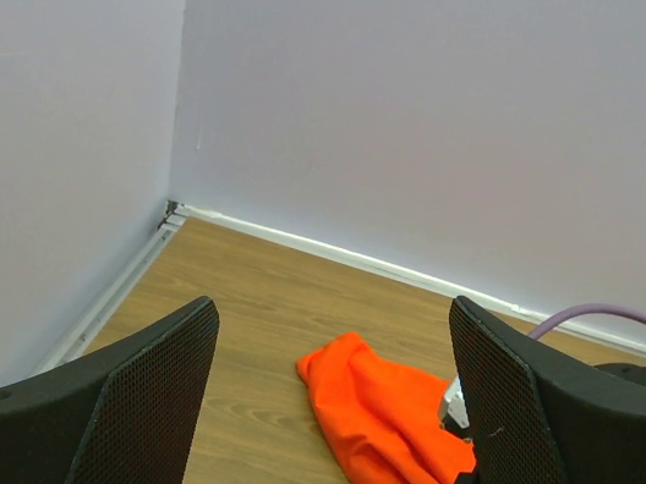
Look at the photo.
Query: Tell me the distance between the surface at x=401, y=65 and the surface at x=271, y=317. I need it in millimeters. A rough figure will do.
Result: Estimated: 379 millimeters.
Query: How far from the camera would you say the surface at x=490, y=306 is? I need it in millimeters. A rough figure will do.
Result: I'd say 788 millimeters.
Query: What is the Euclidean distance between the surface at x=264, y=289 and the surface at x=119, y=326? I need it in millimeters. A rough figure will do.
Result: Straight line: 194 millimeters.
Query: Estimate how far from the lens the surface at x=271, y=317 is. I need it in millimeters. A rough figure will do.
Result: Maybe 631 millimeters.
Query: Has the surface at x=401, y=65 got more than 400 millimeters of space between it and the camera?
Result: yes
Query: Does the surface at x=264, y=289 lie beyond 400 millimeters of the camera?
Result: yes
